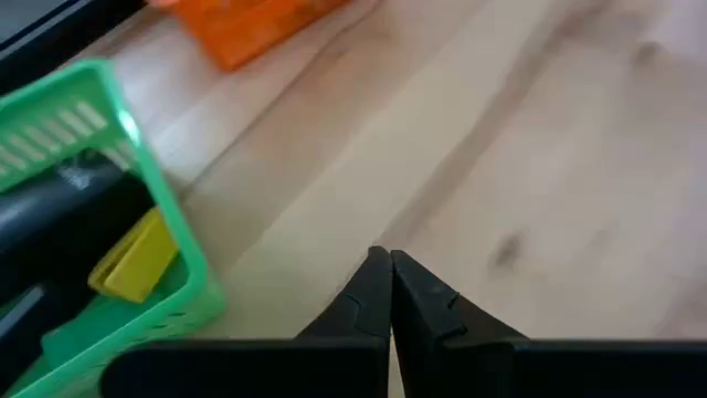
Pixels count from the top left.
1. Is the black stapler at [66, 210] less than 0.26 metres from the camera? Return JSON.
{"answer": true}
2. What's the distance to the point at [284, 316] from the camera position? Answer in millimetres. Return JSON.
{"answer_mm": 147}
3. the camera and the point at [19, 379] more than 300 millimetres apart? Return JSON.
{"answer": false}
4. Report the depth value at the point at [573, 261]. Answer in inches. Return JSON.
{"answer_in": 5.8}
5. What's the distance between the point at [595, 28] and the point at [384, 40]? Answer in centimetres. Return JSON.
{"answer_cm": 12.0}
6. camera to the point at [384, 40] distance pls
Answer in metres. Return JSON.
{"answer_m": 0.208}
